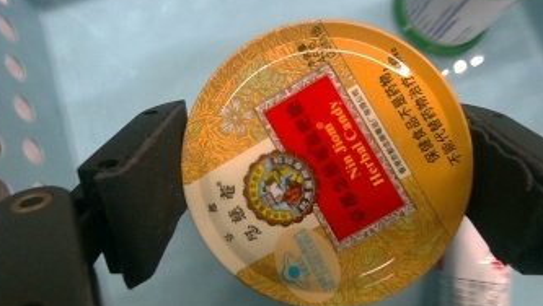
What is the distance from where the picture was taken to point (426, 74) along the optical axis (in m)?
0.074

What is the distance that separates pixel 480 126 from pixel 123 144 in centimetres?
7.8

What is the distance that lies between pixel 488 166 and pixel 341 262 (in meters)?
0.038

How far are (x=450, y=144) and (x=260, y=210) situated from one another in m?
0.044

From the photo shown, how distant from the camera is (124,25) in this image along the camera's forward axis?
0.150m

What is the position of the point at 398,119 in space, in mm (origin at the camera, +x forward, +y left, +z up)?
(75, -28, 7)

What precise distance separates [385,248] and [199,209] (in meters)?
0.042

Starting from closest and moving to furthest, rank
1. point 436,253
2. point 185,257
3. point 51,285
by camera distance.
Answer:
point 51,285 → point 436,253 → point 185,257

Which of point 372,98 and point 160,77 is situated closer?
point 372,98

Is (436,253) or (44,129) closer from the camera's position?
(436,253)

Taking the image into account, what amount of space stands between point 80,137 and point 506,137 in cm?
14.2

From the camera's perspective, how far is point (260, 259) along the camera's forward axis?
0.078m

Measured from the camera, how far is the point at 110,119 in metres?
0.143

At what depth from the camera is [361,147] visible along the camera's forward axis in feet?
0.249

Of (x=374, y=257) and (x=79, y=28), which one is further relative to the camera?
(x=79, y=28)

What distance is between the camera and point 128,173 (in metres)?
0.065

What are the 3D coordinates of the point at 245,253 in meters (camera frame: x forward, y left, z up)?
(0.079, 0.006, -0.022)

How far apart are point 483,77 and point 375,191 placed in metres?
0.095

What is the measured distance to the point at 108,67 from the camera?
14.6 centimetres

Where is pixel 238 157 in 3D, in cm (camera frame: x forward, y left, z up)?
(8.0, 0.7, -0.1)

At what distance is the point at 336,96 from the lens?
77mm

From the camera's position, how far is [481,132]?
74 mm

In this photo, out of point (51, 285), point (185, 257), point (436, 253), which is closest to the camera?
point (51, 285)
